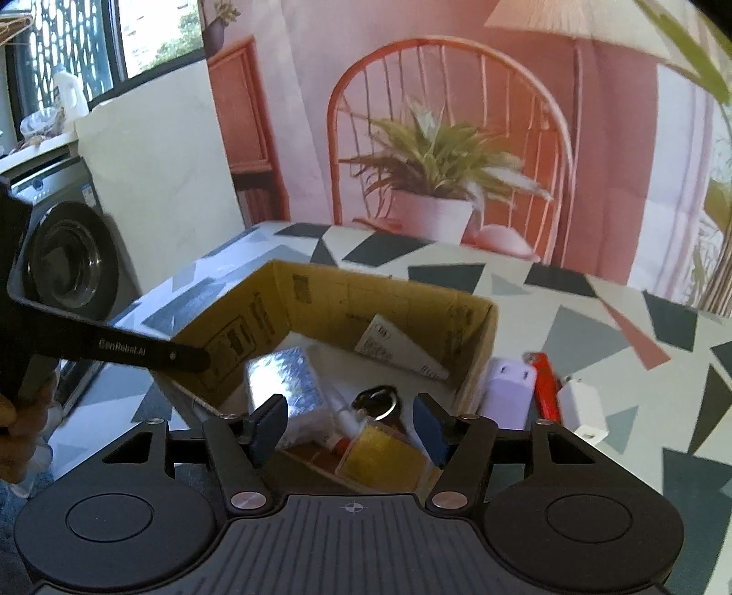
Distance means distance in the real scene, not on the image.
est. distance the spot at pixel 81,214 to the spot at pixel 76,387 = 112 centimetres.
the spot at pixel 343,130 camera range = 53 centimetres.
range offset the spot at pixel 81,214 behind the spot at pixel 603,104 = 75 centimetres.
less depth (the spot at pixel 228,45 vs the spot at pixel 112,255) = The spot at pixel 228,45.
